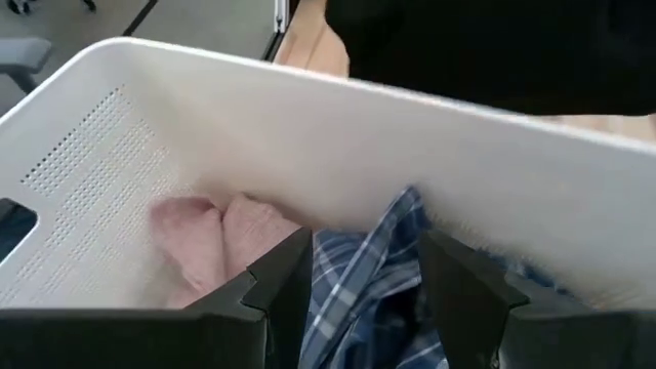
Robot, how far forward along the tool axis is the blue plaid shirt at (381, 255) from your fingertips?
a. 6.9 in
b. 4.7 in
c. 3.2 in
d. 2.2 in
d
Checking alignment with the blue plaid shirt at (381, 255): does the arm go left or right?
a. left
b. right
b
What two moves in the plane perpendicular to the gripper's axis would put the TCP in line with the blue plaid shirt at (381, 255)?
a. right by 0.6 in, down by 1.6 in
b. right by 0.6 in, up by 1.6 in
a
